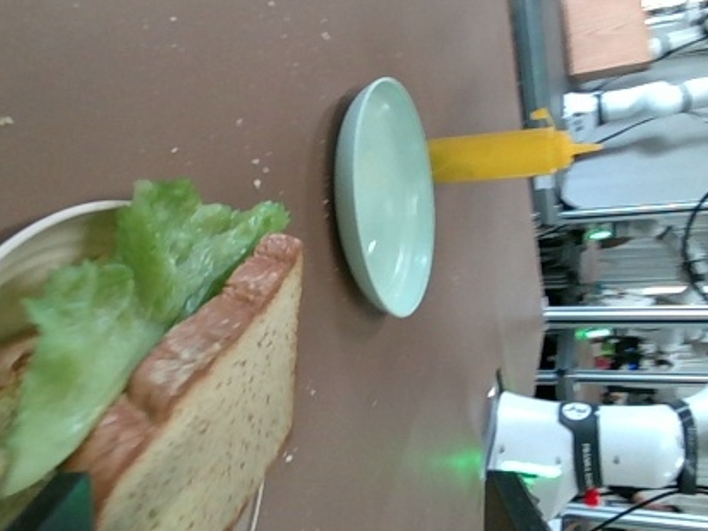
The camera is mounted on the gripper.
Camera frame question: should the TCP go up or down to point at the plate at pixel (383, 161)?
up

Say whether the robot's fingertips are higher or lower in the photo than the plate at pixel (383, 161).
lower

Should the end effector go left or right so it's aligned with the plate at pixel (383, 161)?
right

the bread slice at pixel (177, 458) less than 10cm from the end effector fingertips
yes

